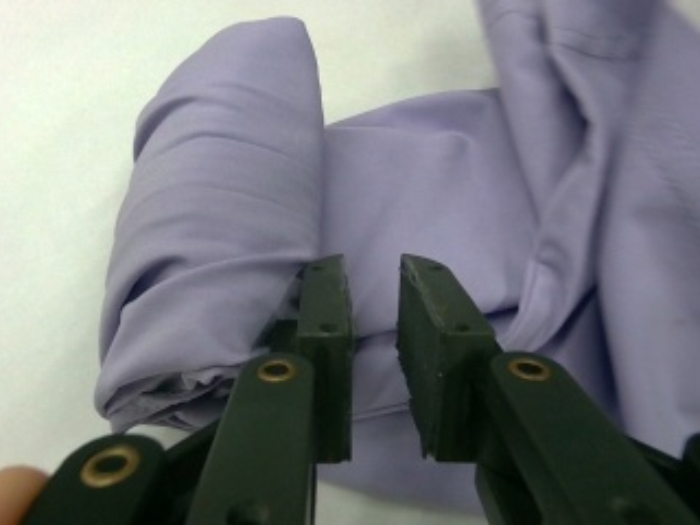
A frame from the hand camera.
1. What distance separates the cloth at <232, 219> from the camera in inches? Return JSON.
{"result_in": 3.9}
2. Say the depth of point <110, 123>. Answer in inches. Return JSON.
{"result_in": 7.3}
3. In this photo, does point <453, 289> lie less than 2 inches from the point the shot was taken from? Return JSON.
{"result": false}
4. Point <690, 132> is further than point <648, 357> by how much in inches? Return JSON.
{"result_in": 0.8}
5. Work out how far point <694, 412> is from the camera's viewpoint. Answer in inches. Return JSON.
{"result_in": 4.4}
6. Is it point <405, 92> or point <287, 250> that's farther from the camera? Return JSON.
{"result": "point <405, 92>"}
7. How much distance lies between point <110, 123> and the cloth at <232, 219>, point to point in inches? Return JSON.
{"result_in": 4.8}
